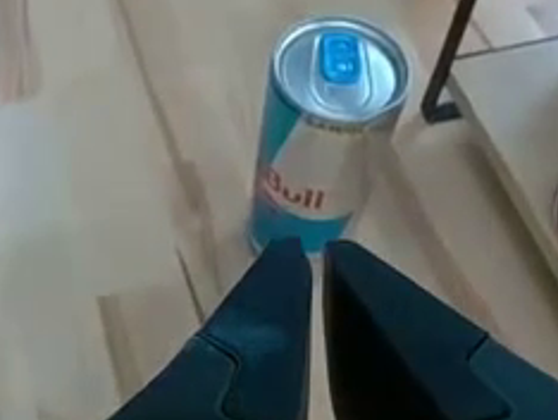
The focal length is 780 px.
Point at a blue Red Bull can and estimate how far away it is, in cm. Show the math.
Location: (339, 77)
Opposite edges: (263, 127), (386, 145)
Size in the image = sqrt((386 - 263)^2 + (145 - 127)^2) = 124 px
Physical size: about 4.8 cm
Distance from the camera = focal length * physical size / size in the image = 780 * 4.8 / 124 = 30.2 cm
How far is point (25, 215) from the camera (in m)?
0.393
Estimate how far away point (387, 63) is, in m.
0.292
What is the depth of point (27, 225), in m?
0.390
